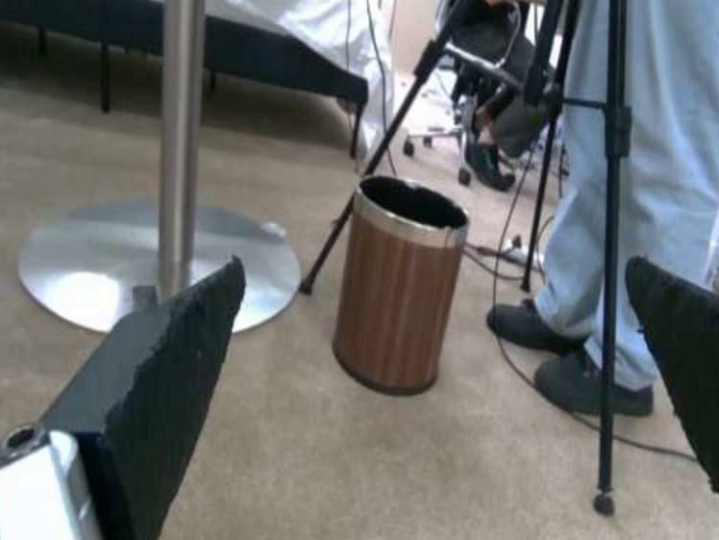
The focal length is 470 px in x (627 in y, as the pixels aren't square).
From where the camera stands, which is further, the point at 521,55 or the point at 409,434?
the point at 521,55

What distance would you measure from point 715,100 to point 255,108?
2147 millimetres

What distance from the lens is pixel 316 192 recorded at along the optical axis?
1730 mm

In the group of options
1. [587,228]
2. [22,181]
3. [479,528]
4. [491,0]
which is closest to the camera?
[479,528]

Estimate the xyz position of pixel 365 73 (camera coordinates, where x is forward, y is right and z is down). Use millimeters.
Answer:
(2108, 33, -665)

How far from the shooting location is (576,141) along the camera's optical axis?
1010 mm

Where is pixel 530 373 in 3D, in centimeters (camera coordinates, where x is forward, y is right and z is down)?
(107.9, 40.8, 18.5)

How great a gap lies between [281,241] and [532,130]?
65.91 inches

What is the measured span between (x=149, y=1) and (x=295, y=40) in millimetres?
569

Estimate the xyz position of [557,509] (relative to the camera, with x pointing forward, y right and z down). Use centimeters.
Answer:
(76.4, 33.8, 30.7)

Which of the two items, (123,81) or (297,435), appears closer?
(297,435)

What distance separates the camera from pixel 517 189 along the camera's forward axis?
252.7 cm

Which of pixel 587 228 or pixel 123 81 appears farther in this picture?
pixel 123 81

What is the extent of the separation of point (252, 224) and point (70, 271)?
1.517ft

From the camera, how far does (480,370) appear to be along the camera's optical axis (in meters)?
1.048

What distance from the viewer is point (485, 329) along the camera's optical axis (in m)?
1.200

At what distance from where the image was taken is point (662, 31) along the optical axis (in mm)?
782

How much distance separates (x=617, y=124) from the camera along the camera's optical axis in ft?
2.432

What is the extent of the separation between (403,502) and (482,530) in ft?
0.417

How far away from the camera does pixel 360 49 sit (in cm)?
206.9

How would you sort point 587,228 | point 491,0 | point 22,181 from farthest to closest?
point 491,0 > point 22,181 > point 587,228

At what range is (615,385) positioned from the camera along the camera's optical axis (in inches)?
39.53

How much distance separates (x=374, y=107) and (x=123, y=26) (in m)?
1.031
